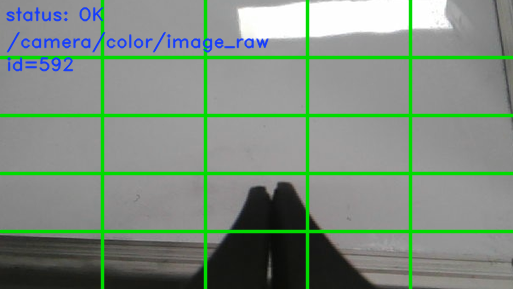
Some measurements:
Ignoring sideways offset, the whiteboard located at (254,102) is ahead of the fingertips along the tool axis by 6 in.
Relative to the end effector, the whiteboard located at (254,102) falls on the left.
